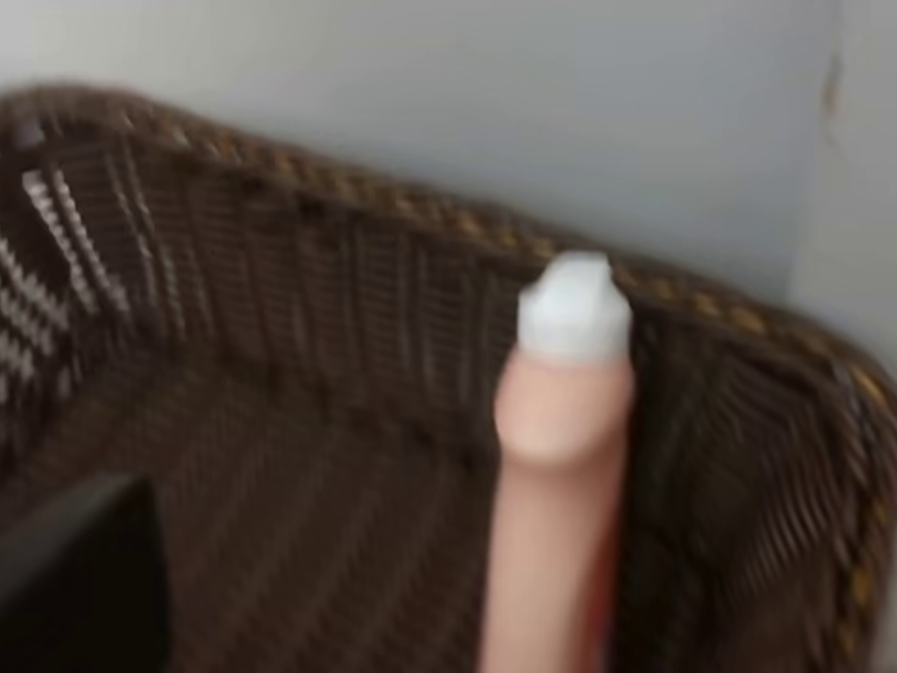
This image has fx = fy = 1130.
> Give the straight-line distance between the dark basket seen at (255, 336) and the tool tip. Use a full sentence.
From the end effector fingertips to the dark basket seen at (255, 336) it is 14.9 inches.
